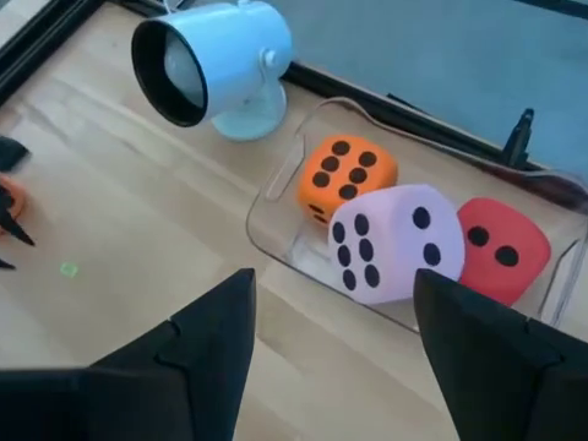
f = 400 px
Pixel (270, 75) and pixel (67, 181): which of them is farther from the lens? Pixel (67, 181).
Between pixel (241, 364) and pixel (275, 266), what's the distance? Approx. 36 cm.
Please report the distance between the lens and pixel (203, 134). Approx. 54 cm.
